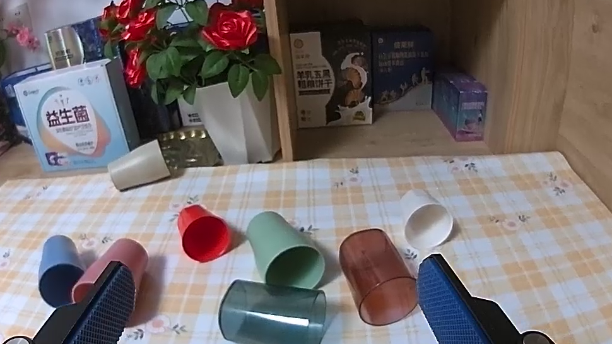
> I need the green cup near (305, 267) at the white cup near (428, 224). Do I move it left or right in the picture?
right
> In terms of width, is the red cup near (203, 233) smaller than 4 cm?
Nope.
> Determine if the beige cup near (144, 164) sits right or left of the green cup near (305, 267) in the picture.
left
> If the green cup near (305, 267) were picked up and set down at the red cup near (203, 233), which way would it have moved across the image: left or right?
left
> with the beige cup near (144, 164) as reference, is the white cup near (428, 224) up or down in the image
down
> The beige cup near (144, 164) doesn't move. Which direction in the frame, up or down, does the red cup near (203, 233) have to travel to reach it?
up
